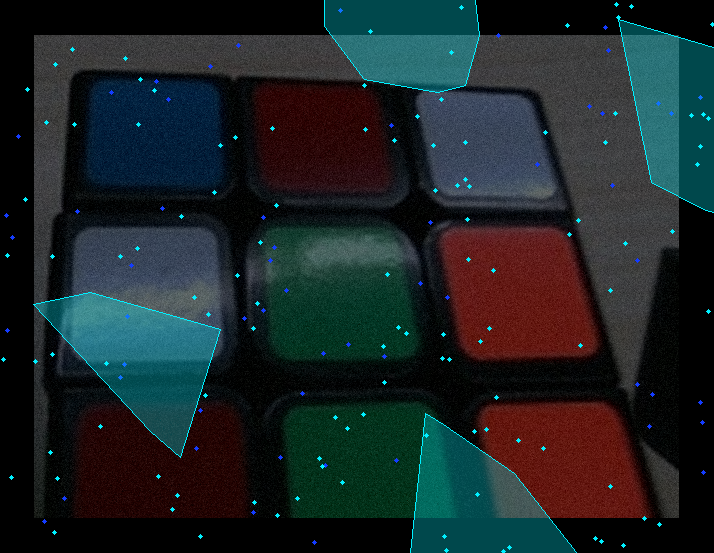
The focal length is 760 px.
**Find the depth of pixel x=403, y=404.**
Approximately 7.3 cm

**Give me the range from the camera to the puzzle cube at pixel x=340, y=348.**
Approximately 7.3 cm

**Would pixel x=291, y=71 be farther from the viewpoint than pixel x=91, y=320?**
Yes

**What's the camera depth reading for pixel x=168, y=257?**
Approximately 7.4 cm

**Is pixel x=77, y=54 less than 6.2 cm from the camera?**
No

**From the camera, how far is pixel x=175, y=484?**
Approximately 6.4 cm

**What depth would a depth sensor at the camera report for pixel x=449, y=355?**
Approximately 7.6 cm

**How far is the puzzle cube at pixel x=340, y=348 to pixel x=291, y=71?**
Approximately 10.3 cm

